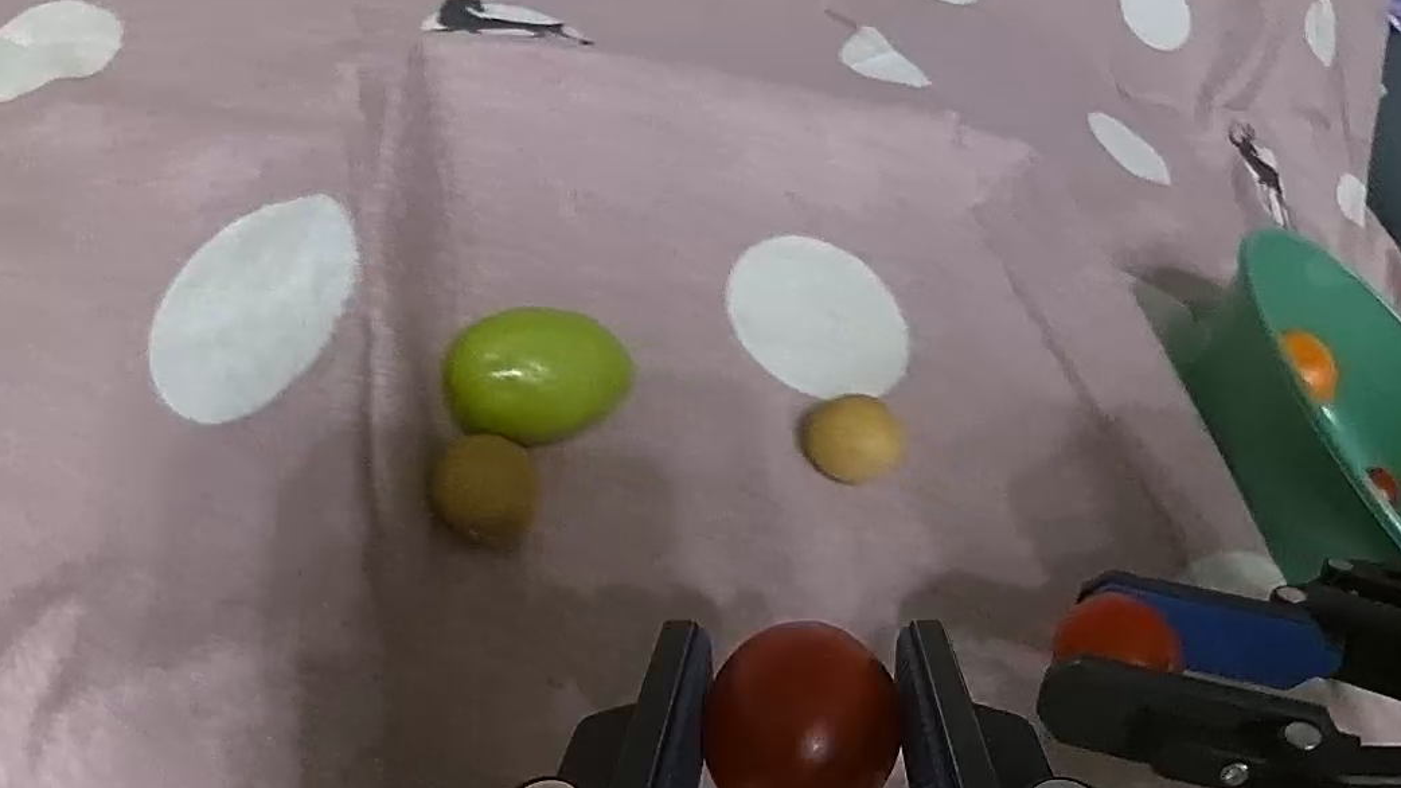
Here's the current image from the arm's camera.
camera range to the green fruit near (526, 375) ... 18.9 centimeters
the green fruit near (526, 375) aperture needed ... 3.3 centimeters
the green bowl/the dark red round fruit near (802, 721) farther from lens ... The green bowl
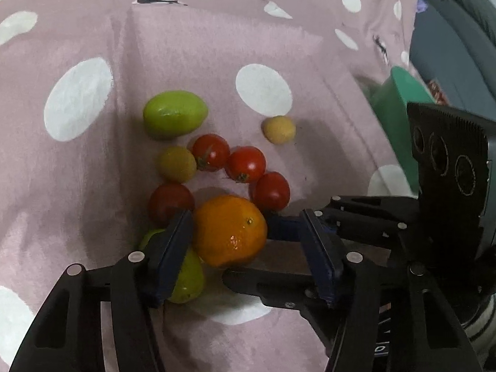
camera range to the orange ... 11.5 centimeters
the small tan fruit near (279, 129) aperture needed ... 2.9 centimeters
the darker tomato near (210, 151)/the pink dotted cloth near (99, 8) farther from lens ... The pink dotted cloth
